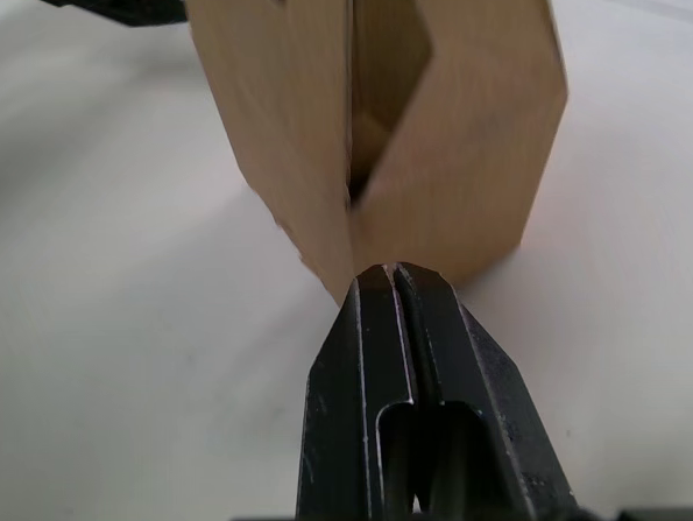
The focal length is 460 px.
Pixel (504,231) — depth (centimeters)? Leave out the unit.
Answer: 14.3
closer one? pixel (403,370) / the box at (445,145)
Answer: pixel (403,370)
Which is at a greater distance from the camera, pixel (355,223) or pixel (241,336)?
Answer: pixel (241,336)
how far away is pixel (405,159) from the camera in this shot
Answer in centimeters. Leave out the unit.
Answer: 9.7
